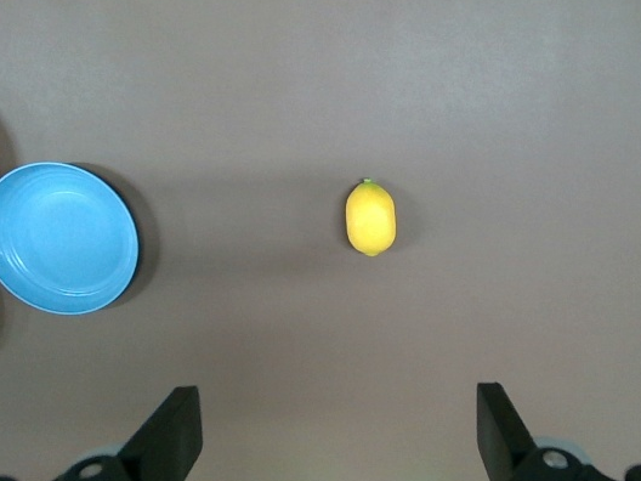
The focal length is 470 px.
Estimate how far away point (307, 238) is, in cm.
60.9
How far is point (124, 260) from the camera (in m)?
0.599
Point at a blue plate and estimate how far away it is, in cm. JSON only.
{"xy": [60, 237], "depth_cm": 60.0}
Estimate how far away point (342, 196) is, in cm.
59.7
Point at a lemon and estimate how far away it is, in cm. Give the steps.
Pixel: (370, 219)
Endpoints: (370, 179), (370, 255)
Span in the image = 255 - 179 = 76 px
True span ≈ 9.2 cm
Depth = focal length * true span / span in the image = 470 * 9.2 / 76 = 56.9 cm
